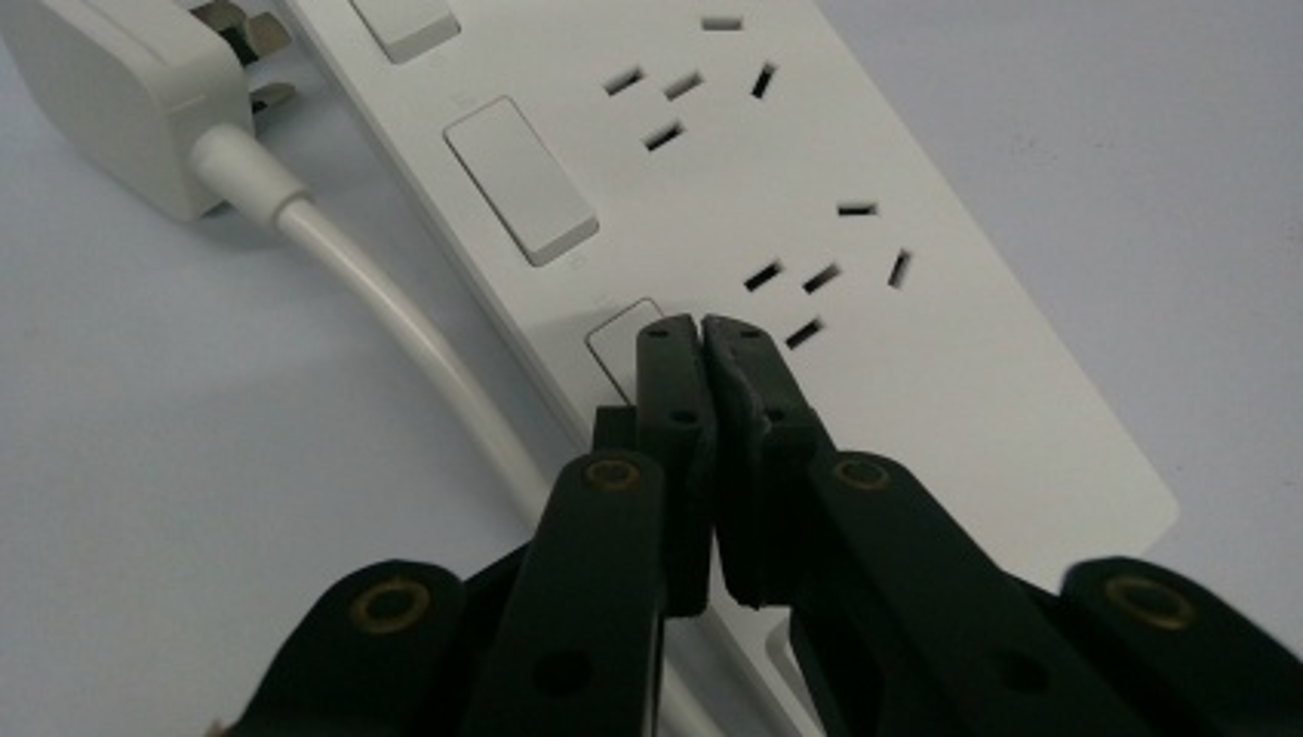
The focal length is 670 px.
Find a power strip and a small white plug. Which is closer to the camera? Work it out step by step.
Power strip: at (653, 152), depth ≈ 12.1 cm
Small white plug: at (133, 75), depth ≈ 9.9 cm
Depths: 9.9 < 12.1
Closer to the camera: small white plug
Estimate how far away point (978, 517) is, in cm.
11.2
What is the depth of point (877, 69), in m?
0.157
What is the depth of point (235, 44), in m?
0.121
